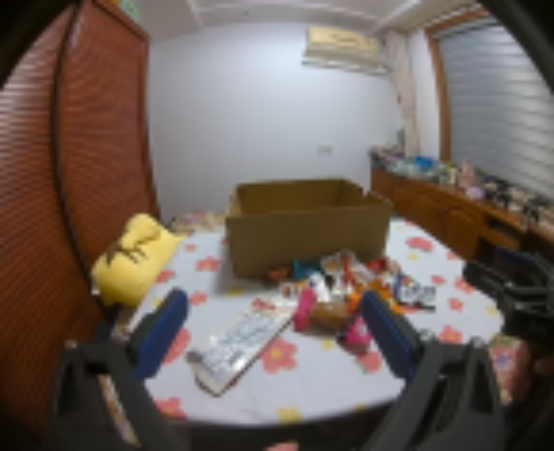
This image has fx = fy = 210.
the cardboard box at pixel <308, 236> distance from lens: 0.36 m
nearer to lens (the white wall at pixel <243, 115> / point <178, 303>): Point <178, 303>
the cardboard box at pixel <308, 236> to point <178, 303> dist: 0.29 m
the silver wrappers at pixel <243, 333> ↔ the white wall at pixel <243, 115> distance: 2.17 m
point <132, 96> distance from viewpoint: 0.83 m
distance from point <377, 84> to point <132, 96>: 2.48 m
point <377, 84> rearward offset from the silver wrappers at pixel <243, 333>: 1.62 m
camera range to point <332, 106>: 1.98 m
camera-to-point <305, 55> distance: 1.63 m
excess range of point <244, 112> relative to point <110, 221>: 1.18 m
